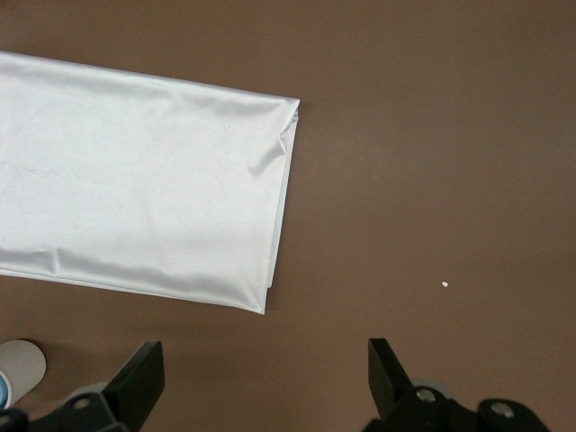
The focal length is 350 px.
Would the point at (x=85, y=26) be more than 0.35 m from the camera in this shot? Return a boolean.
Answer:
true
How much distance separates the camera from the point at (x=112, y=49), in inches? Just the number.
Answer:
21.6
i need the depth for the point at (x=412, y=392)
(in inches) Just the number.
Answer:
4.2
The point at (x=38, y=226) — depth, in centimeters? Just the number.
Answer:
56.1
